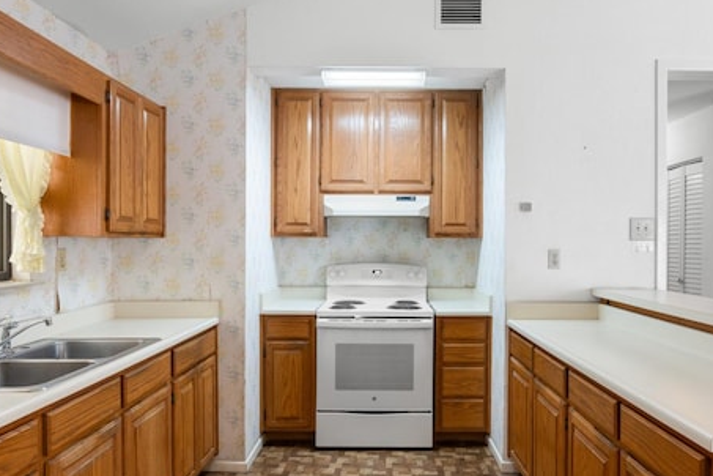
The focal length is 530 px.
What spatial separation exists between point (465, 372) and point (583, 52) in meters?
2.06

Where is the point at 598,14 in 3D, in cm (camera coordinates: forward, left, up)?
(299, -140, 128)

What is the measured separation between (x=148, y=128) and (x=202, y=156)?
0.33 metres

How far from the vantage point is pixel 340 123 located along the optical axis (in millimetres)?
3687

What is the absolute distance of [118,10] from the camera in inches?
107

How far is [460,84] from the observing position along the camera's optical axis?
3424 mm

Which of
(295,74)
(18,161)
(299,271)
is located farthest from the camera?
(299,271)

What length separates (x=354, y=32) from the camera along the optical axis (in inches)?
122

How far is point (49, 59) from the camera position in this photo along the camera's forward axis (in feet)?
6.95

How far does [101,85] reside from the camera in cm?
245

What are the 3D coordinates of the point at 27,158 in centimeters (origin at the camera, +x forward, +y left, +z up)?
(234, 141, 34)

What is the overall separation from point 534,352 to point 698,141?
342 cm

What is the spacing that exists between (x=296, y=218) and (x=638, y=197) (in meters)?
2.17

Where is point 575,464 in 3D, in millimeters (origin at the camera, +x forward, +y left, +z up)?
(2017, -853, -879)

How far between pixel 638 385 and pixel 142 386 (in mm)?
1852

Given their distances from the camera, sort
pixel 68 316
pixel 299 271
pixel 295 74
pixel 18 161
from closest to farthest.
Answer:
pixel 18 161, pixel 68 316, pixel 295 74, pixel 299 271

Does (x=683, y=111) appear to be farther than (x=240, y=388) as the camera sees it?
Yes

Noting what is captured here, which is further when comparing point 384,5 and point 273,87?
point 273,87

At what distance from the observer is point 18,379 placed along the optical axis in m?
2.08

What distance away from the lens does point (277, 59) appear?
3.12 m

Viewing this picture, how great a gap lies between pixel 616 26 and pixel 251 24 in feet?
6.93

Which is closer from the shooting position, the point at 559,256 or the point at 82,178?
the point at 82,178

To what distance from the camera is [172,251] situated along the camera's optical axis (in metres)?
3.15
